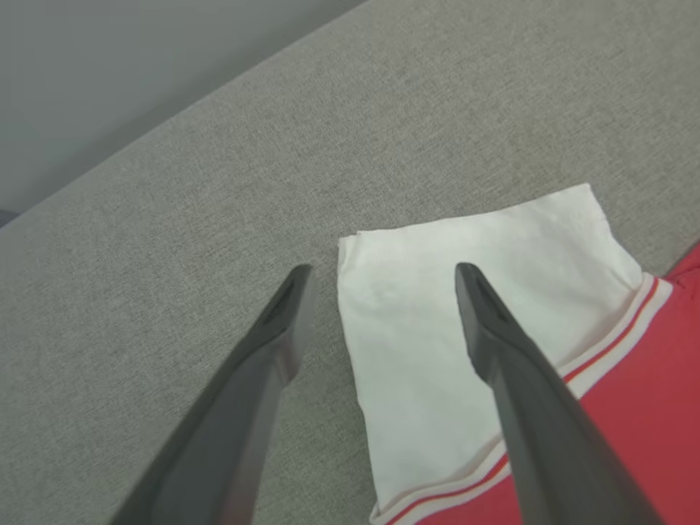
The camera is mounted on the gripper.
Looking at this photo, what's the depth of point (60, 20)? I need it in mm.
Approximately 316 millimeters.
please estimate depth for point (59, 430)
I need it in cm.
Roughly 19.4 centimeters from the viewpoint.
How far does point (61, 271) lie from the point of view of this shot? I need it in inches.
I'd estimate 8.3 inches.
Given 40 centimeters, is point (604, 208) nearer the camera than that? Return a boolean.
true
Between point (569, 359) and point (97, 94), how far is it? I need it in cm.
Around 51.6 centimeters, point to point.
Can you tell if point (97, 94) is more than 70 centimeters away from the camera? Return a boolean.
false
